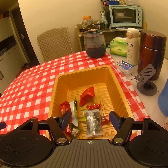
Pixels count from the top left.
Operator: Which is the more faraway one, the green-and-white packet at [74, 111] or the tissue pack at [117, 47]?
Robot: the tissue pack
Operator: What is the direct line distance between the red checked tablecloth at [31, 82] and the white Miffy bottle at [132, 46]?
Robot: about 570 millimetres
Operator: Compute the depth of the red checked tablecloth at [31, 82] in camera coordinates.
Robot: about 518 millimetres
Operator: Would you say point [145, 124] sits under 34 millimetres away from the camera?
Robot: nope
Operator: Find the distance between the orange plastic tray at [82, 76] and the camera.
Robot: about 373 millimetres
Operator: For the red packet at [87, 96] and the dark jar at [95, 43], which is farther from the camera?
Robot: the dark jar
